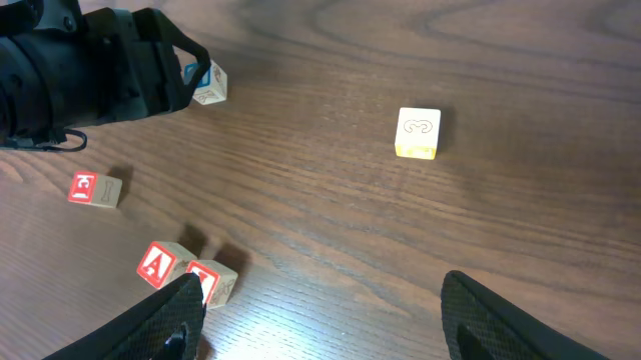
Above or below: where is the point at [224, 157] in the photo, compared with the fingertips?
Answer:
In the photo, the point at [224, 157] is above the fingertips.
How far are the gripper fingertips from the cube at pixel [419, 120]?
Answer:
My estimate: 0.181m.
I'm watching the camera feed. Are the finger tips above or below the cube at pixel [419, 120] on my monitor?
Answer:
In the camera image, the finger tips are below the cube at pixel [419, 120].
